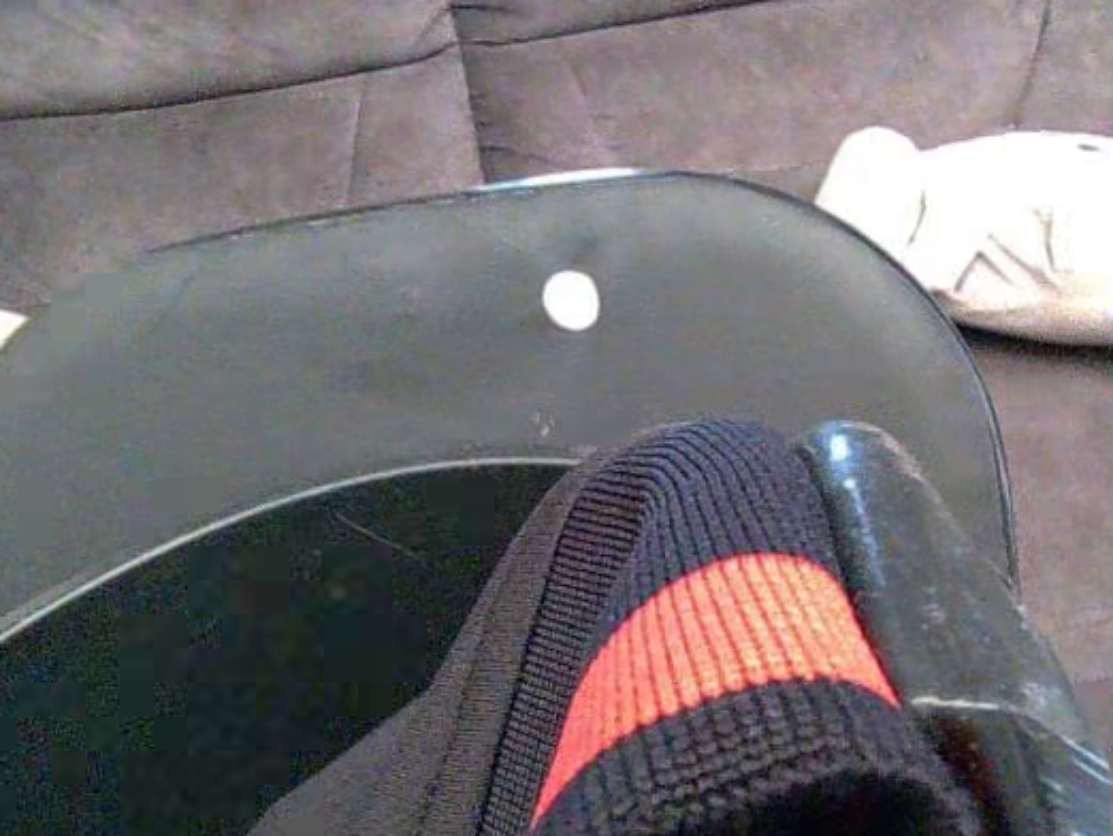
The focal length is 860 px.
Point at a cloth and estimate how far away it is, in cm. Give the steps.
Position in the image: (1045, 235)
Endpoints: (1050, 339), (1084, 135)
Size in pixels = √((1084 − 1050)² + (339 − 135)²) = 207 px
Actual size ≈ 16.9 cm
Distance = focal length × actual size ÷ size in pixels = 860 × 16.9 ÷ 207 = 70.2 cm
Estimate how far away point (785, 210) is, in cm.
31.7
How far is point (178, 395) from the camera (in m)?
0.329
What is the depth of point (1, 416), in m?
0.330
